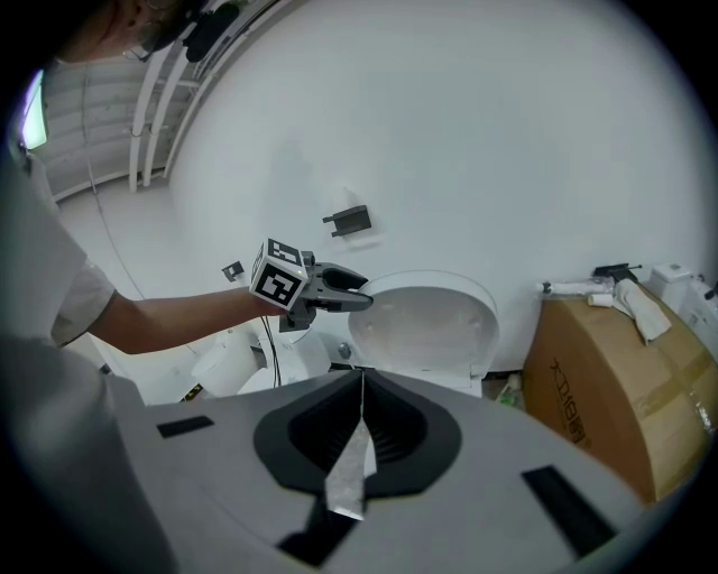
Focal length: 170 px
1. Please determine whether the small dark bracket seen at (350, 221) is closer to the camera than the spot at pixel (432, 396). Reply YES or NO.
NO
